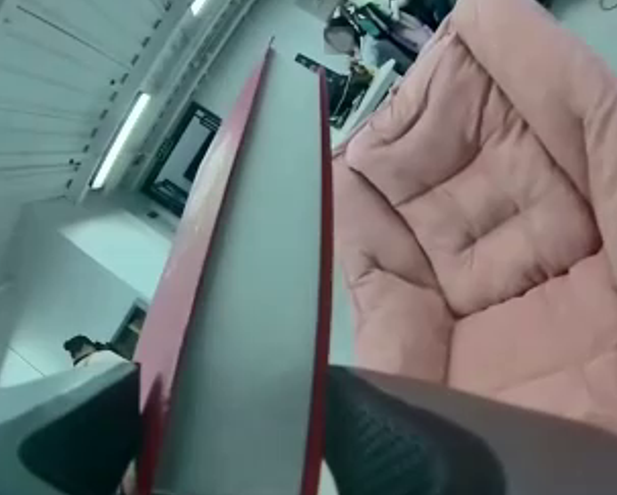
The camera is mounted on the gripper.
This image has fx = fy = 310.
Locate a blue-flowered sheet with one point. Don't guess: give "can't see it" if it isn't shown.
can't see it

Give the pixel coordinates of a book. Don't guess: give "can't see it" if it isn't shown.
(239,296)

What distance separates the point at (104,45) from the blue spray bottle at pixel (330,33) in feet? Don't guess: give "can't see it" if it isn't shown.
can't see it

